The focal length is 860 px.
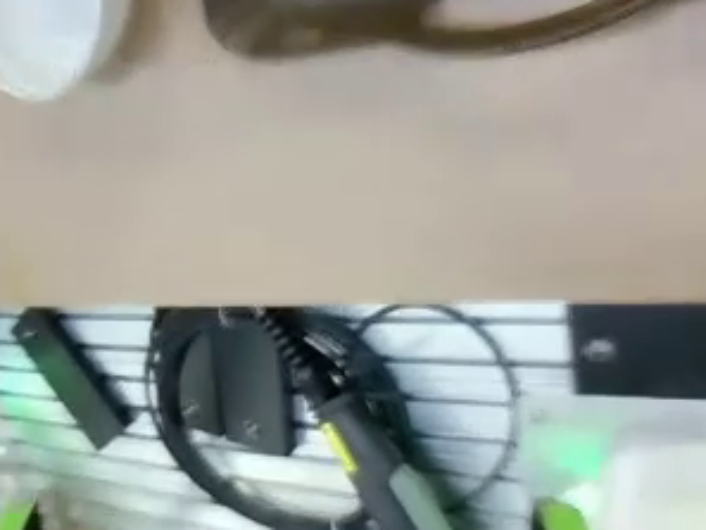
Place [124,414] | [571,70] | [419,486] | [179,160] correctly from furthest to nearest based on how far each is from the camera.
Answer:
[124,414] > [419,486] > [179,160] > [571,70]

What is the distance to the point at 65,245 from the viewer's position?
516 mm

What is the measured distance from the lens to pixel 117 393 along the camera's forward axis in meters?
0.758

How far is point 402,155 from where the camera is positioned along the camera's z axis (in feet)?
1.271

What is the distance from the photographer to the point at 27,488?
873 millimetres

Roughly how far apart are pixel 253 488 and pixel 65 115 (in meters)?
0.371

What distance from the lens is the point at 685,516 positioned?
17.00 inches

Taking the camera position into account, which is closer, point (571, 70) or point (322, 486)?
point (571, 70)

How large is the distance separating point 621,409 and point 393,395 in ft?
0.543

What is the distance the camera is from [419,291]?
406 mm

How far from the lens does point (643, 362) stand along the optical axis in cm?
49.8

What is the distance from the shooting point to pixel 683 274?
0.342 metres

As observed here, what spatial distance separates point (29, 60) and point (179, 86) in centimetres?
9.6

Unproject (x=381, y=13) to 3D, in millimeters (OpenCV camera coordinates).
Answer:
(13, -107, 356)

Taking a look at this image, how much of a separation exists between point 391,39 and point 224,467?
1.561 feet

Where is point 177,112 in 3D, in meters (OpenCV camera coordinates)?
(-0.091, -0.080, 0.440)

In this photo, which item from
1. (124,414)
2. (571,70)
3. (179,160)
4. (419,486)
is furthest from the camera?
(124,414)

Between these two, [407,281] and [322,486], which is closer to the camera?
[407,281]

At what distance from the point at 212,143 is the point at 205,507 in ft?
1.405

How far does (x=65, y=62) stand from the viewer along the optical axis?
464mm

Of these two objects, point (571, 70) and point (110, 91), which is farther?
point (110, 91)

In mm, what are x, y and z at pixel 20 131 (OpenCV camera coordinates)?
(-205, -84, 504)

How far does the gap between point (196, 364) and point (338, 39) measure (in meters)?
0.382
